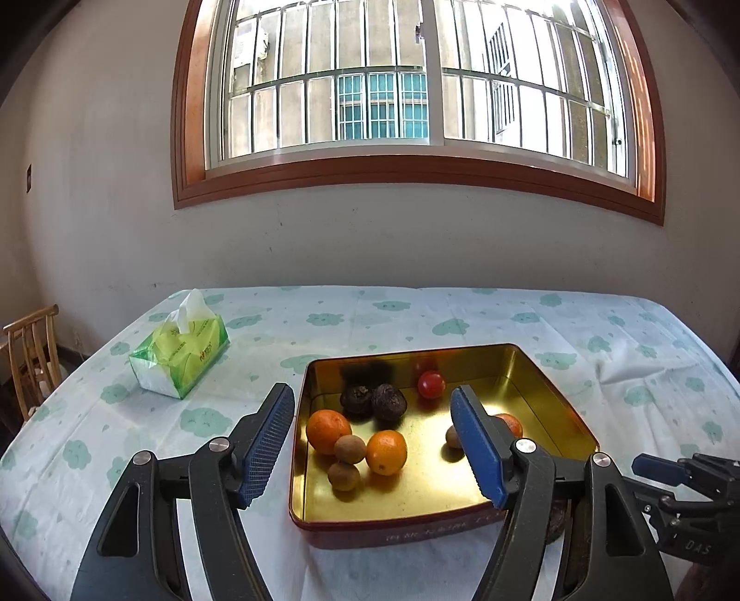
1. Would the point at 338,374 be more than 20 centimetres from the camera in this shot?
yes
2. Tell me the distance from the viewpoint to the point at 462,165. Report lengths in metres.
0.570
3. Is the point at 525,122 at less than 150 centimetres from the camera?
yes
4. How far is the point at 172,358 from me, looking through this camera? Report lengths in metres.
0.283
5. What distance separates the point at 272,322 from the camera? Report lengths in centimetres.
46.9
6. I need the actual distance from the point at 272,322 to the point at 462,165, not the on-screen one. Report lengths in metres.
0.531
